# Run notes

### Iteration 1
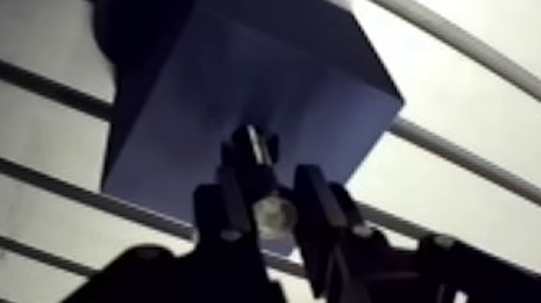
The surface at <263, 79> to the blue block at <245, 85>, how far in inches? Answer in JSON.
{"answer_in": 0.2}
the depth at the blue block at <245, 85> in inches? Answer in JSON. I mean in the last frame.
{"answer_in": 7.3}
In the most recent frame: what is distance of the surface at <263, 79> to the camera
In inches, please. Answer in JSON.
{"answer_in": 7.3}

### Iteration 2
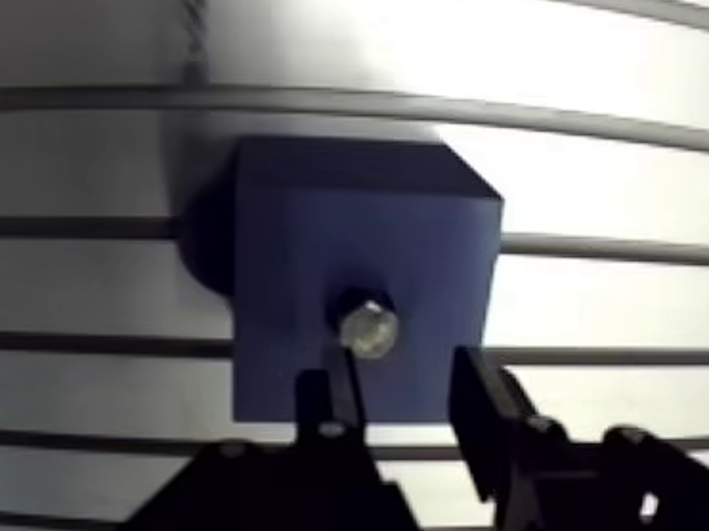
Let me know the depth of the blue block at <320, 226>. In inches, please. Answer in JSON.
{"answer_in": 7.8}
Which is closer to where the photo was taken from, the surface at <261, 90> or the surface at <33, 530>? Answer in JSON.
{"answer": "surface at <261, 90>"}
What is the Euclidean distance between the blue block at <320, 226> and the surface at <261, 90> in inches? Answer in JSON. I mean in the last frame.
{"answer_in": 3.2}
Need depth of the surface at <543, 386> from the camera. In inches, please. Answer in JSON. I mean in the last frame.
{"answer_in": 12.3}

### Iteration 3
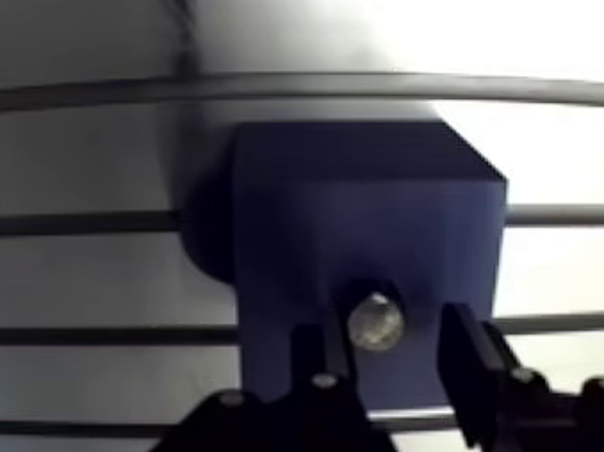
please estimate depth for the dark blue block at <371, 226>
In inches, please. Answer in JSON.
{"answer_in": 7.1}
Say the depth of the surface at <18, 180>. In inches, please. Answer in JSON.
{"answer_in": 9.5}
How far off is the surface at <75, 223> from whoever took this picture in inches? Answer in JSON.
{"answer_in": 10.1}
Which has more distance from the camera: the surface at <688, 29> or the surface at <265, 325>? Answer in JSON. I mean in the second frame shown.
{"answer": "surface at <688, 29>"}
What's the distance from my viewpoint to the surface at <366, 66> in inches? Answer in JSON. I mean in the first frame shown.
{"answer_in": 8.0}
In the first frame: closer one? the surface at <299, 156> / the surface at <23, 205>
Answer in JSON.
{"answer": "surface at <299, 156>"}
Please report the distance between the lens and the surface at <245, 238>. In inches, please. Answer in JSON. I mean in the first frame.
{"answer_in": 5.4}
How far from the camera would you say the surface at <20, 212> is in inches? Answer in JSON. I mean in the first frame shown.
{"answer_in": 11.6}
